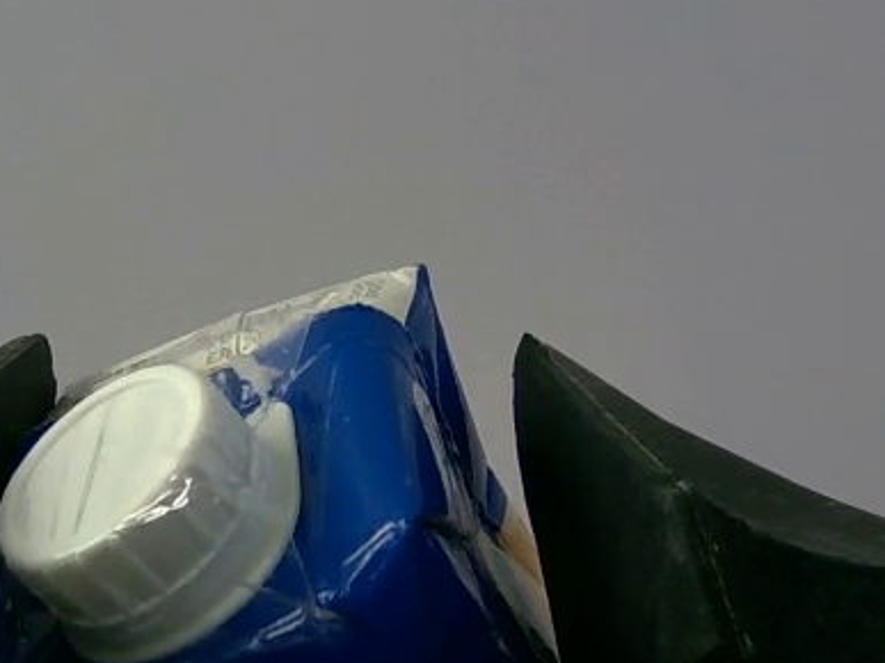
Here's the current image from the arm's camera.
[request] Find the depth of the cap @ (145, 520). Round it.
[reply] 4 inches.
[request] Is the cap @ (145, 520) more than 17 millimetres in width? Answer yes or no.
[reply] Yes.
